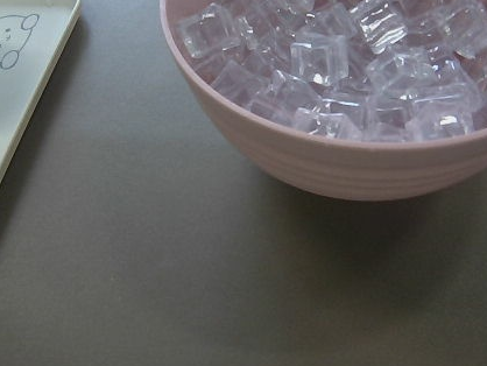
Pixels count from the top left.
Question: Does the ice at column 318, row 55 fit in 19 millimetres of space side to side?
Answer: No.

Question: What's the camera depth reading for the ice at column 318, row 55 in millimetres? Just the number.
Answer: 289

